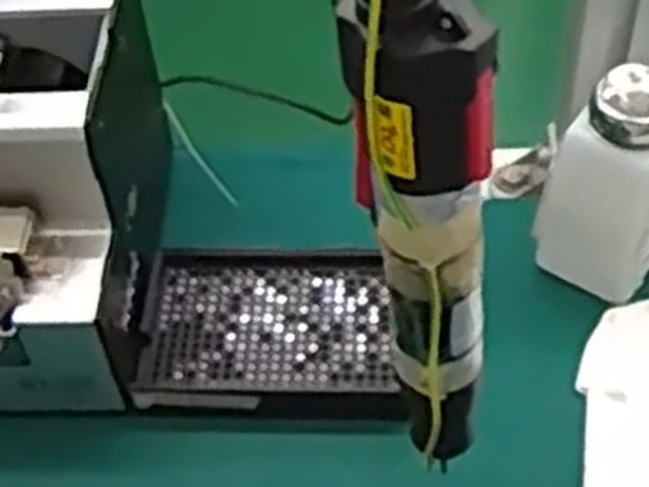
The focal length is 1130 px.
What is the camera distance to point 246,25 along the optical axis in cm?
97.6

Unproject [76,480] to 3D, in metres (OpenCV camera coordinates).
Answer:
(-0.121, 0.115, 0.546)

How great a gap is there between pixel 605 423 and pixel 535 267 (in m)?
0.10

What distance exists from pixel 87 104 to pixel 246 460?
18.3 centimetres

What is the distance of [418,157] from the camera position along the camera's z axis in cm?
32.7

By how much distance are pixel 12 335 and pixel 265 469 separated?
134mm

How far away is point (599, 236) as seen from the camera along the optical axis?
55.3 centimetres

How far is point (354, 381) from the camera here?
21.84 inches

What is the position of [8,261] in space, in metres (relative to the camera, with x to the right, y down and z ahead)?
(-0.145, 0.008, 0.514)

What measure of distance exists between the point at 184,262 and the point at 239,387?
0.09 meters

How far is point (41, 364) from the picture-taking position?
0.54 metres

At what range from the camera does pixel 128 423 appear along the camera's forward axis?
0.56 metres

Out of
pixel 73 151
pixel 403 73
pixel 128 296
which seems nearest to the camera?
pixel 403 73

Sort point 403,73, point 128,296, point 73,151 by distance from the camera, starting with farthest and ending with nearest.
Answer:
1. point 128,296
2. point 73,151
3. point 403,73

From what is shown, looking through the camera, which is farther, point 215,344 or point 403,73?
point 215,344

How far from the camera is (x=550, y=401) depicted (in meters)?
0.54

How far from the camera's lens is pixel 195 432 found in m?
0.55

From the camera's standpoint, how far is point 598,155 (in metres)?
0.53

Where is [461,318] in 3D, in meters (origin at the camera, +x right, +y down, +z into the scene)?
(0.047, 0.026, 0.389)

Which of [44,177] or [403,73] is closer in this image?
[403,73]

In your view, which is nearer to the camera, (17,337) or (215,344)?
(17,337)

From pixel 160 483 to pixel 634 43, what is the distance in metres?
0.31

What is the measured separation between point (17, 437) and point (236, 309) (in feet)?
0.42
